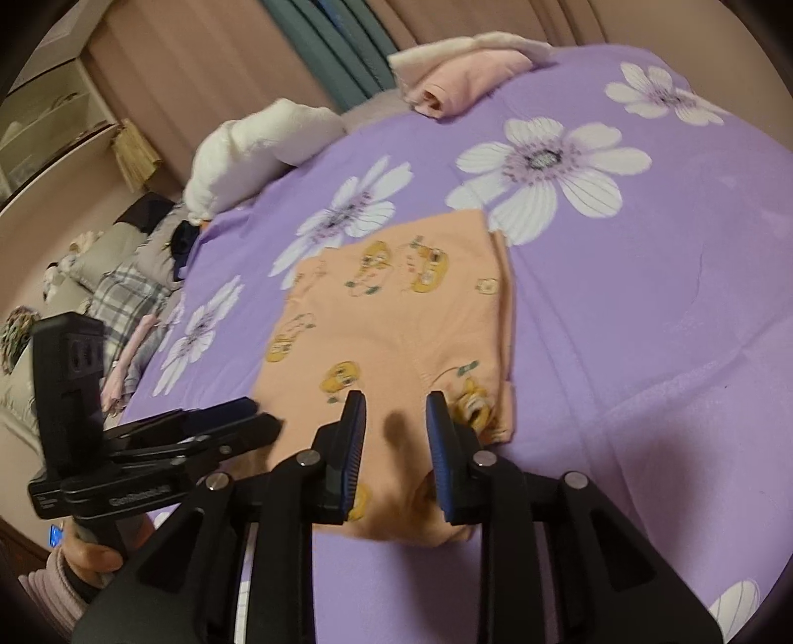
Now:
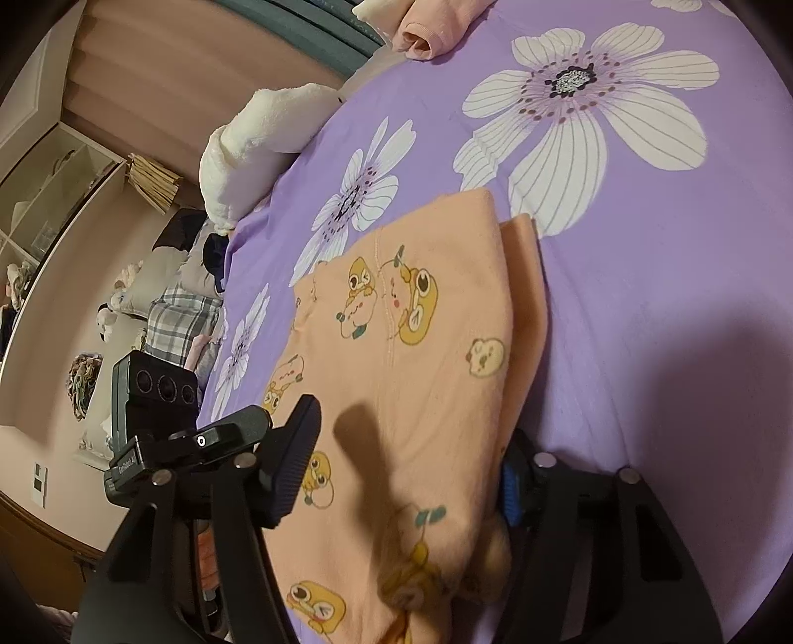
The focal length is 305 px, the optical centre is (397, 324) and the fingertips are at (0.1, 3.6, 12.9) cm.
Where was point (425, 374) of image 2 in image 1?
[442, 306]
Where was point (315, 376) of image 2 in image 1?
[328, 324]
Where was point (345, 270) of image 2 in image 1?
[358, 252]
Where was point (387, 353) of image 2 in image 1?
[402, 299]
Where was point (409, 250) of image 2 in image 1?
[427, 238]
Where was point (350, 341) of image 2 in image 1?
[362, 297]
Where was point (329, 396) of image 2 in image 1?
[348, 332]
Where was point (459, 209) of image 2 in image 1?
[466, 219]
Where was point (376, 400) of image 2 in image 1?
[397, 324]
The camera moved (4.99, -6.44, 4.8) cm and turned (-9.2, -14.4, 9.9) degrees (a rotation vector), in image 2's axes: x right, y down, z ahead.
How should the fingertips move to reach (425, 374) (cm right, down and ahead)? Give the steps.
Same point in image 1: (442, 306)
Lens distortion: small
Corrected for the turn = (442, 306) rotated by (9.2, 14.4, -9.9) degrees = (518, 237)
Disparity in y = 237 − 374 = -137 px
Pixels from centre = 237 − 324 = -87 px
Depth = (focal length × move down − pixels from centre × move ahead) ÷ disparity = (305 × (-6.44) − (-87) × 4.8) ÷ (-137) = (-1964.2 − (-417.6)) ÷ (-137) = -1546.6 ÷ (-137) = 11.3 cm
Right of the camera = (x − centre x) × depth ÷ focal length = (425 − 397) × 11.3 ÷ 305 = 1.0 cm
Down from the camera = (y − centre y) × depth ÷ focal length = (374 − 324) × 11.3 ÷ 305 = 1.9 cm
From the fingertips = (right, down, depth) − fingertips = (1.0, 1.9, 11.3) − (0.1, 3.6, 12.9) = (0.9, -1.7, -1.6) cm
Would the fingertips close on that exact spot? no
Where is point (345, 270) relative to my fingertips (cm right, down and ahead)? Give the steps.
Same point in image 1: (358, 252)
Lens distortion: small
Corrected for the turn = (358, 252) rotated by (9.2, 14.4, -9.9) degrees = (418, 200)
Disparity in x = 418 − 345 = 73 px
Pixels from centre = 418 − 397 = 21 px
Depth = (focal length × move right − pixels from centre × move ahead) ÷ disparity = (305 × 4.99 − 21 × 4.8) ÷ 73 = (1521.95 − 100.8) ÷ 73 = 1421.15 ÷ 73 = 19.5 cm
Right of the camera ≈ -3.4 cm
Down from the camera ≈ -3.6 cm
From the fingertips = (right, down, depth) − fingertips = (-3.4, -3.6, 19.5) − (0.1, 3.6, 12.9) = (-3.5, -7.2, 6.6) cm
Would the fingertips close on that exact spot? no
